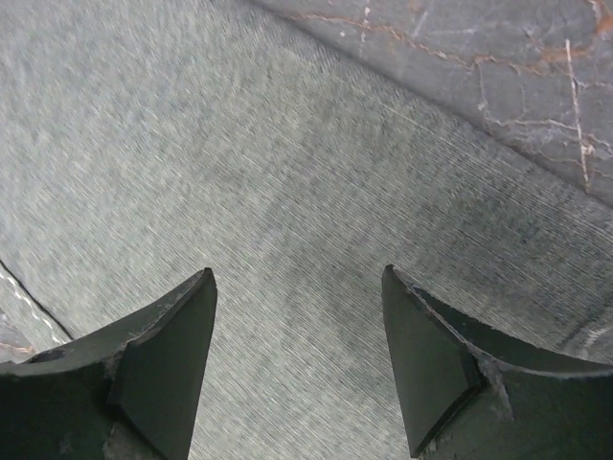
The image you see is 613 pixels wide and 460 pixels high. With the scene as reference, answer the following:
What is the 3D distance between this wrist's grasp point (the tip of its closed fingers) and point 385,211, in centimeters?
4.6

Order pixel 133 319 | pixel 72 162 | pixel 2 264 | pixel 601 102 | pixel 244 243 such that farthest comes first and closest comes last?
pixel 2 264 > pixel 72 162 > pixel 244 243 > pixel 601 102 > pixel 133 319

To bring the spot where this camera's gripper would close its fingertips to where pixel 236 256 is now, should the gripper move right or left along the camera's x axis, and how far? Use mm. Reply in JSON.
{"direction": "left", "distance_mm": 31}

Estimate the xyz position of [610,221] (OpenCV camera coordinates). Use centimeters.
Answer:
(9.9, -0.3, 13.5)

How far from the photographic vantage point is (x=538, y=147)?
0.142 meters

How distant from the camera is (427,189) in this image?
15.8 centimetres

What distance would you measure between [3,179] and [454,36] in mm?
284

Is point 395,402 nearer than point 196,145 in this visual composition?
Yes

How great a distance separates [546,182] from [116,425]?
14.4 centimetres

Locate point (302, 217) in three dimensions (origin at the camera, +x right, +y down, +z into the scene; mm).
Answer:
(-2, -6, 182)

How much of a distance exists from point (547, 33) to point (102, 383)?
0.531 ft

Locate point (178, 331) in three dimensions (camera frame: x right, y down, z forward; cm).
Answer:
(-3.2, 2.5, 10.3)

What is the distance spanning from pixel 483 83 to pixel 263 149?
3.63 inches

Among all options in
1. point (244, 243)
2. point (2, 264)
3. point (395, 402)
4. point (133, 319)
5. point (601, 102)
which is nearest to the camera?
point (133, 319)

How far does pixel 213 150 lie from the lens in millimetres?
198

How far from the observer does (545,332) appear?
14.6cm

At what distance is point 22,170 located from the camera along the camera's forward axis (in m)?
0.261

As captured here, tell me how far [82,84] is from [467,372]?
0.246 meters

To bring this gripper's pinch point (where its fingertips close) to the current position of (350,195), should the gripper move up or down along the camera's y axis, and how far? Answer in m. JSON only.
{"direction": "up", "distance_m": 0.031}

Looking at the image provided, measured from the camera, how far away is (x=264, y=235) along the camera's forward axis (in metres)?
0.190

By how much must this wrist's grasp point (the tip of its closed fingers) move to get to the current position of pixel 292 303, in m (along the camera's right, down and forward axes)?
(-0.003, 0.016, 0.038)

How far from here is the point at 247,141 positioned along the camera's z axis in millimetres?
190

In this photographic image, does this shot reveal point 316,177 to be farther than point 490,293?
Yes

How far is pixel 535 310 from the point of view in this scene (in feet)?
0.481

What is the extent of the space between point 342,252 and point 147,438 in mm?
109

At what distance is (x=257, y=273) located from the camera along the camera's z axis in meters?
0.193
